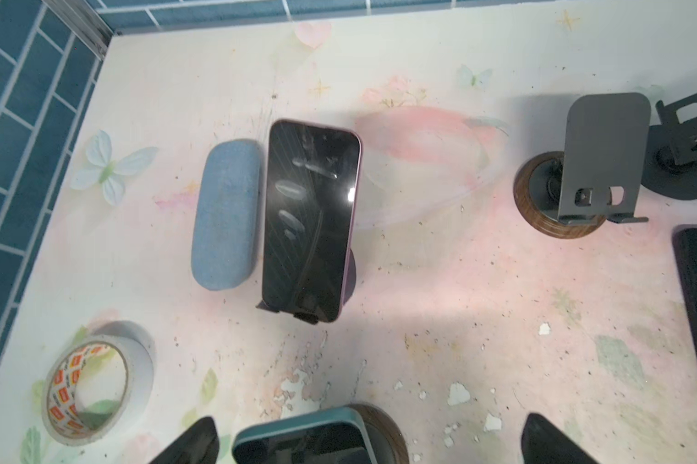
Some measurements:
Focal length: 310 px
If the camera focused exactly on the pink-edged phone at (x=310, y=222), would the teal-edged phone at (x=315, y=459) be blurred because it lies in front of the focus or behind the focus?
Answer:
in front of the focus
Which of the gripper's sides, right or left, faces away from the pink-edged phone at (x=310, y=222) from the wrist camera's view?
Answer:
right
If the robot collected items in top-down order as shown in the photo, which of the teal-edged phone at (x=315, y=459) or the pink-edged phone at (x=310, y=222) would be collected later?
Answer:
the teal-edged phone
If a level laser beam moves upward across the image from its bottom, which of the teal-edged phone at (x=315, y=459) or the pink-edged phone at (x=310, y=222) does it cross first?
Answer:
the teal-edged phone
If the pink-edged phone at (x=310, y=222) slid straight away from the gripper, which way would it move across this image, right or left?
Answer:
left
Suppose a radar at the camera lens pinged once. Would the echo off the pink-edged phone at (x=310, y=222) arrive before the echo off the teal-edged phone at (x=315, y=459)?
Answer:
no
